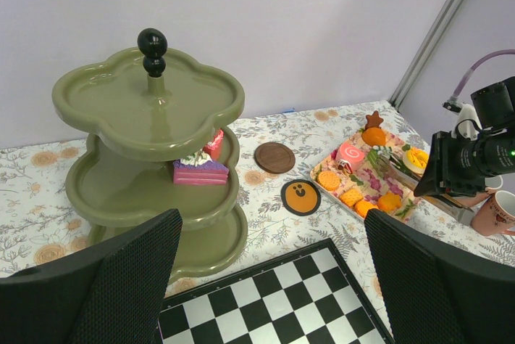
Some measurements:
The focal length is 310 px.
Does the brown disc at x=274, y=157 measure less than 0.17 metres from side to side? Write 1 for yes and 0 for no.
1
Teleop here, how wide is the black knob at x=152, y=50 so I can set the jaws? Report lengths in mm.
That'd be about 25 millimetres.
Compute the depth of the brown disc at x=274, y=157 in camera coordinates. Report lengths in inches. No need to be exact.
Roughly 27 inches.
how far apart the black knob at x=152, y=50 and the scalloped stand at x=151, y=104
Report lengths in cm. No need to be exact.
They're about 6 centimetres apart.
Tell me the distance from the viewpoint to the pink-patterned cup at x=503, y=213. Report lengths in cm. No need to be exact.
Roughly 60 centimetres from the viewpoint.
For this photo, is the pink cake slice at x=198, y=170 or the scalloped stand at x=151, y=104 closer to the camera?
Pretty sure it's the scalloped stand.
